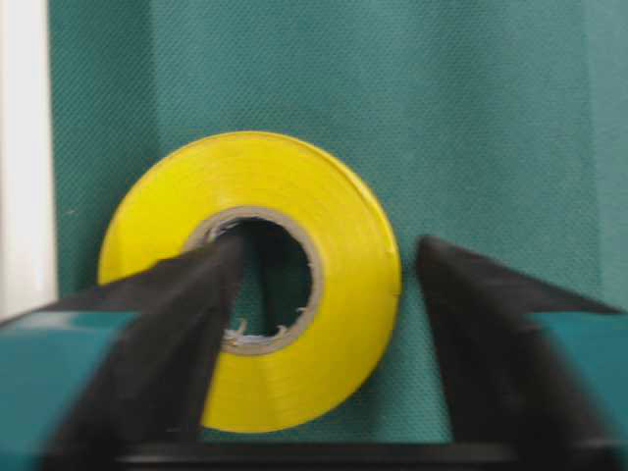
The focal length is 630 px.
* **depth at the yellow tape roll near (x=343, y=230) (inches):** 5.8
